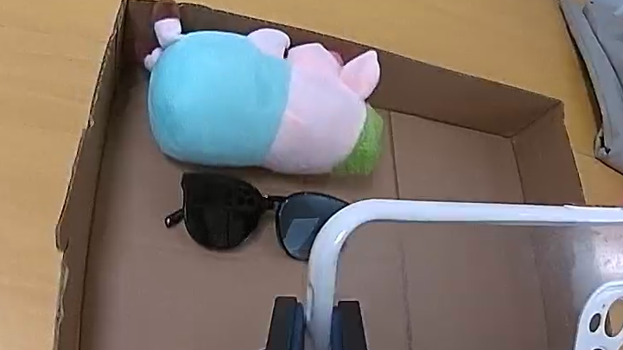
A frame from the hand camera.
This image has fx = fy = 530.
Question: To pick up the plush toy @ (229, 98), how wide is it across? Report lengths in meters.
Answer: ~0.103 m.

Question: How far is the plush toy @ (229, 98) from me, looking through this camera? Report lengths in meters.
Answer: ~0.353 m.

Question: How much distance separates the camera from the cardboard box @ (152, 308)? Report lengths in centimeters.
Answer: ~35.1 cm.

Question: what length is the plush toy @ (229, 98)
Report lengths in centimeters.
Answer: ~17.1 cm.

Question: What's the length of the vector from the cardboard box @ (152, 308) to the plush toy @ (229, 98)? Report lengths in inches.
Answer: ~6.1 in.

